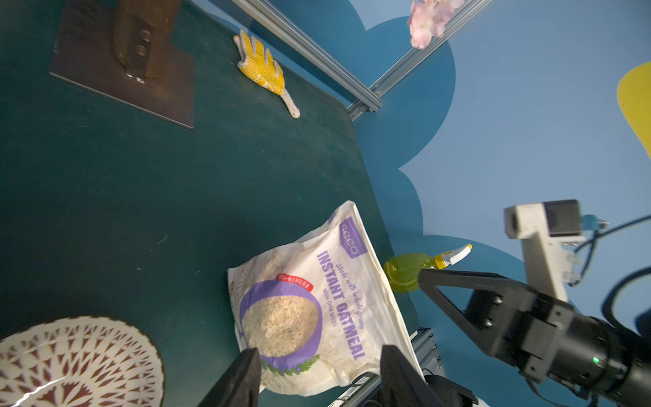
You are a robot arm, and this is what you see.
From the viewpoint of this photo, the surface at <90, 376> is 175 mm away.
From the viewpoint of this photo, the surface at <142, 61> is 281 mm away.
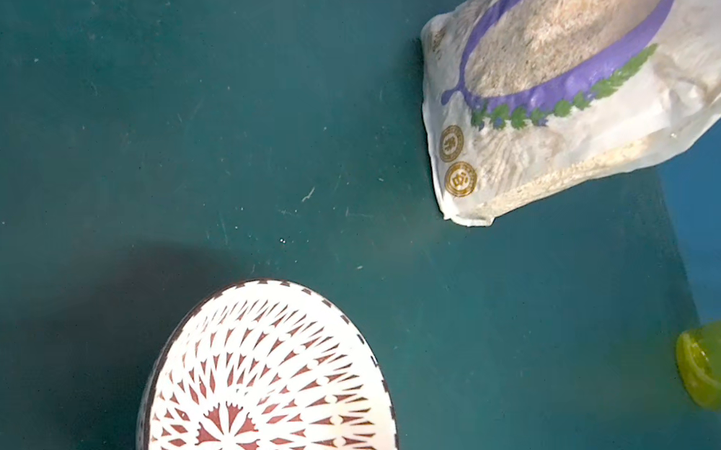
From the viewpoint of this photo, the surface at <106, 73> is 217 mm away.
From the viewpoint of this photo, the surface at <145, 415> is 135 mm away.
